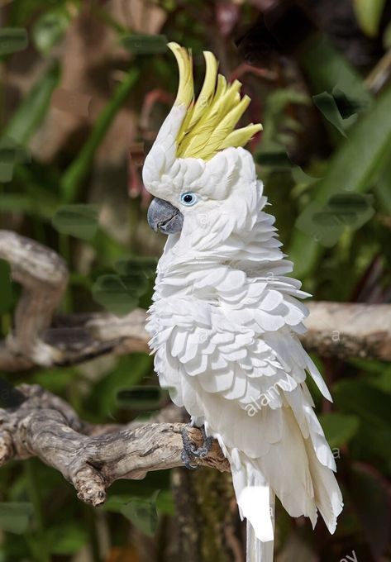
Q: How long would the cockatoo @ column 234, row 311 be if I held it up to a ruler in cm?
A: Around 46.0 centimetres.
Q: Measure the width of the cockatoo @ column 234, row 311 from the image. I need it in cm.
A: Around 14.4 centimetres.
